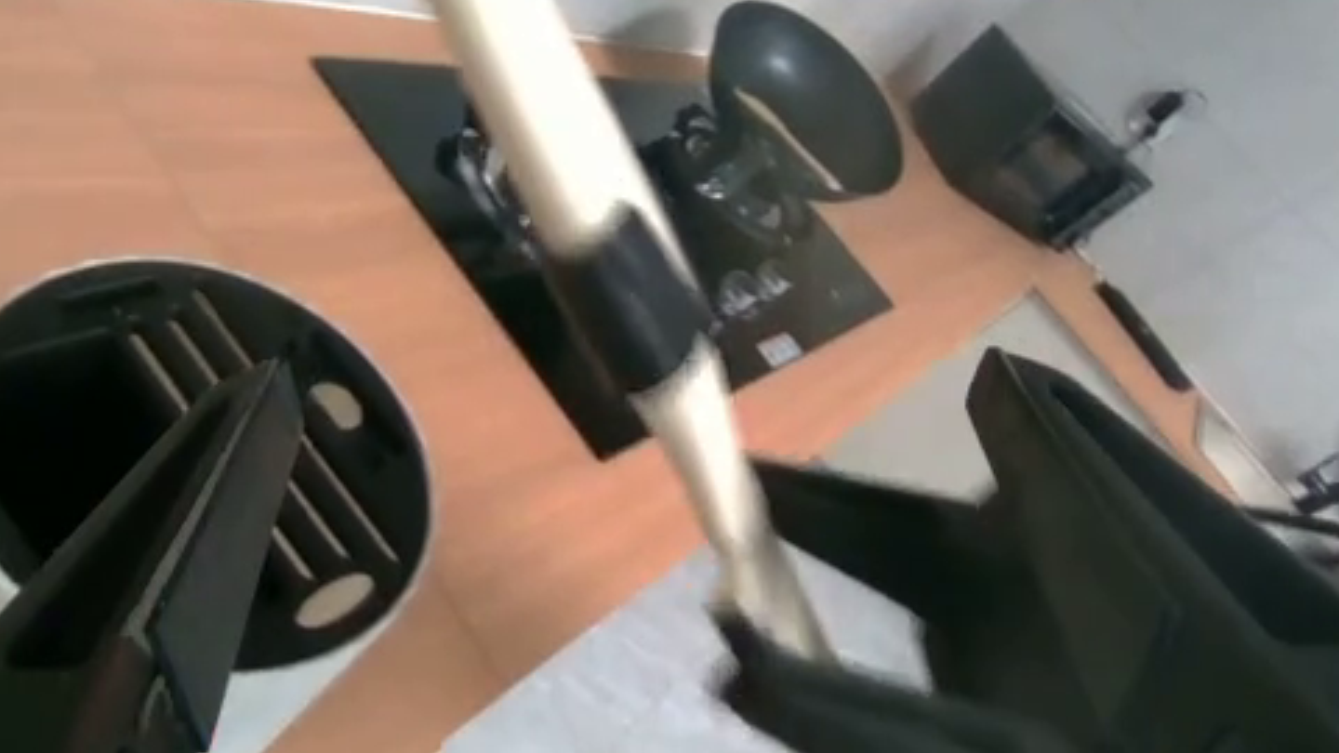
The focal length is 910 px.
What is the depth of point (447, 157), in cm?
79.2
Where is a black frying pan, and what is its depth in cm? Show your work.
Position in the image: (813, 110)
Edges: (715, 30), (893, 183)
Size in the image = √((893 − 715)² + (183 − 30)²) = 235 px
Actual size ≈ 29.0 cm
Distance from the camera = focal length × actual size / size in the image = 910 × 29.0 / 235 = 112.3 cm
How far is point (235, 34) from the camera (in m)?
0.73
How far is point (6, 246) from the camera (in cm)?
48.6
